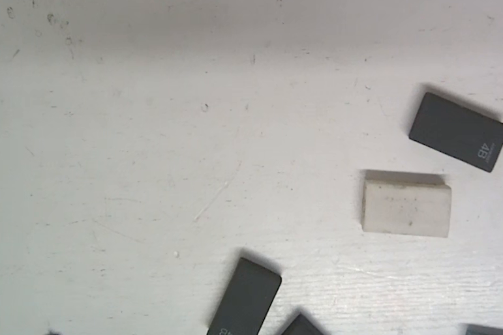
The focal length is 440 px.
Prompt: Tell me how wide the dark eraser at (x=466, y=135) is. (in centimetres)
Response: Maybe 2.4 centimetres.

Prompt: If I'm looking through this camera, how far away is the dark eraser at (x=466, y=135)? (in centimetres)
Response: It's 22.5 centimetres away.

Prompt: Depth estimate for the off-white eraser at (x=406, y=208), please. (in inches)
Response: The camera is 8.9 inches from the off-white eraser at (x=406, y=208).

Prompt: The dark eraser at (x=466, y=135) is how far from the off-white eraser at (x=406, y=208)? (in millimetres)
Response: Estimated: 47 millimetres.

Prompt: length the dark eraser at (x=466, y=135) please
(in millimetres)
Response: I'd put the dark eraser at (x=466, y=135) at 45 millimetres.

